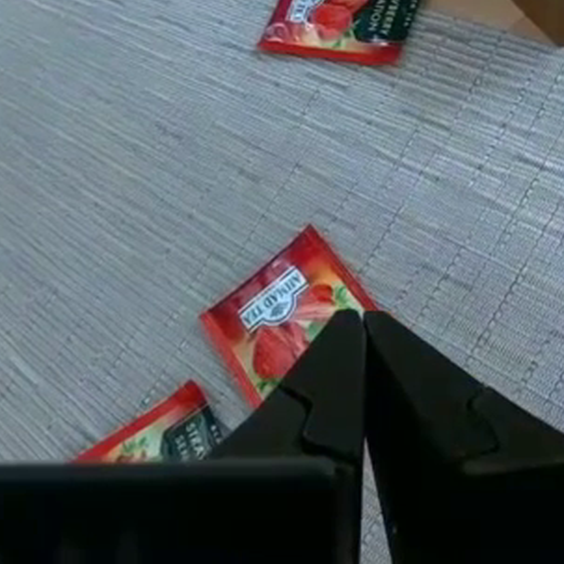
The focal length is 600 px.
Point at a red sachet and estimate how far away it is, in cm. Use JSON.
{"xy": [261, 324], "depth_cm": 25.4}
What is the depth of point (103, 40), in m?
0.357
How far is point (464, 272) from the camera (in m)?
0.234
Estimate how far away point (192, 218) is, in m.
0.289
